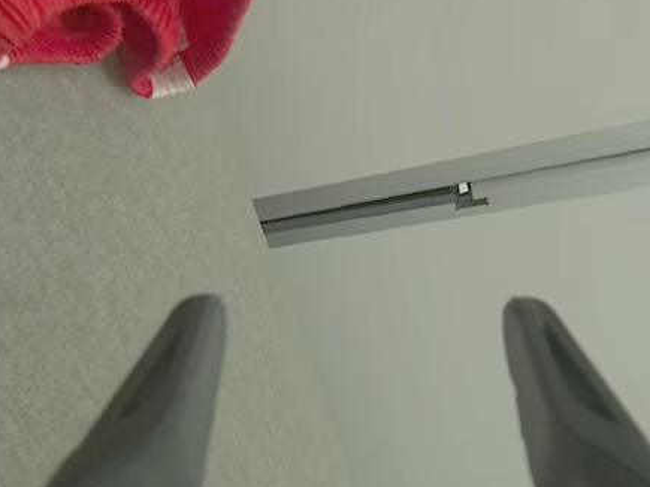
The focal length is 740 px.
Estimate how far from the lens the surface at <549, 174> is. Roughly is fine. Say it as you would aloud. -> Seventy-five centimetres
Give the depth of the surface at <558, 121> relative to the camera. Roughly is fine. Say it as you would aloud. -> Seventy-two centimetres
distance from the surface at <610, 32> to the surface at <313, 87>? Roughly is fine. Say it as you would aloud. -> Twenty-nine centimetres
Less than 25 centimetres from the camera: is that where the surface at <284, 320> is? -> No
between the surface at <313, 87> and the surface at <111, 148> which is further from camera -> The surface at <313, 87>
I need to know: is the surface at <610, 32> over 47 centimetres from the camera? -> Yes
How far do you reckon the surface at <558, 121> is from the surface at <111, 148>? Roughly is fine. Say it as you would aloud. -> Fifty-three centimetres
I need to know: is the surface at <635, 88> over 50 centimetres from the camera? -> Yes
